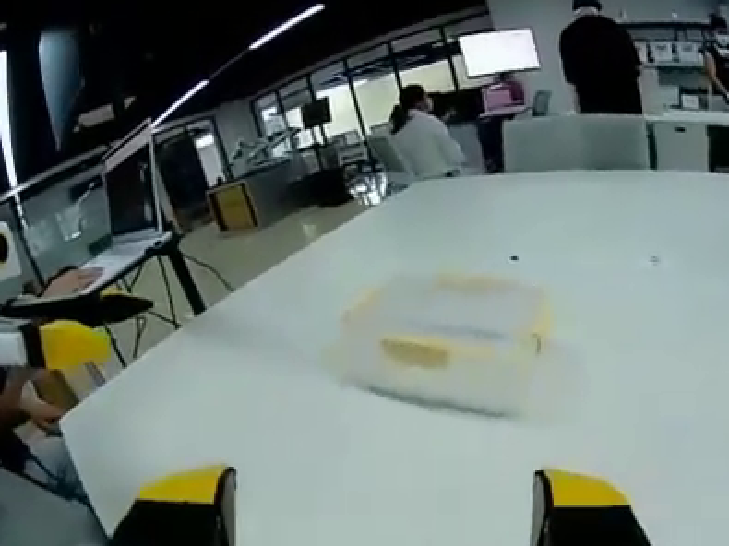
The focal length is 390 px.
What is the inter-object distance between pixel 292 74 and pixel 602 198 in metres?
6.060

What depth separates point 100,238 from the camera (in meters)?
4.859

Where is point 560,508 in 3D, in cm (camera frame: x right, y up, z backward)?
(4.8, -5.8, -7.5)

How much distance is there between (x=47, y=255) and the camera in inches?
164.55

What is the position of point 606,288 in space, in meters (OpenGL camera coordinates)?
(0.294, -0.017, -0.409)

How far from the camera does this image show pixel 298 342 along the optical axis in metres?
0.504

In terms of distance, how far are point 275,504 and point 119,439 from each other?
26.7 cm

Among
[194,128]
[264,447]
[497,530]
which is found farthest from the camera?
[194,128]

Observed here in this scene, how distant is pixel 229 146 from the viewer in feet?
19.251

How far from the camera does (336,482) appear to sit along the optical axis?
0.275m

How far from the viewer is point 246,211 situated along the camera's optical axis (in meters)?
4.675

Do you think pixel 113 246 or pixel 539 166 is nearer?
pixel 113 246

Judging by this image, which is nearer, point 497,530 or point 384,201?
point 497,530

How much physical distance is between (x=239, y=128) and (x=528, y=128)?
5.896 metres

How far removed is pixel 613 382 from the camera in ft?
0.909

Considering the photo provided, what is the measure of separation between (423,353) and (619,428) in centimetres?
17.2

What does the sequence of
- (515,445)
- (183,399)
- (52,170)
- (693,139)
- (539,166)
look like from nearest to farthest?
(515,445), (183,399), (539,166), (693,139), (52,170)

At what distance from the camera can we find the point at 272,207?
4805 mm

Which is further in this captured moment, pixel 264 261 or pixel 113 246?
pixel 264 261

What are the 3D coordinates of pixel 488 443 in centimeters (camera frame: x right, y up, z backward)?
(9.5, -13.2, -26.9)

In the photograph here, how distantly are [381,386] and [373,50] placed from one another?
19.607 feet

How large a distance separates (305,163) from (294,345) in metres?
5.062

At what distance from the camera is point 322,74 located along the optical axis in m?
5.598
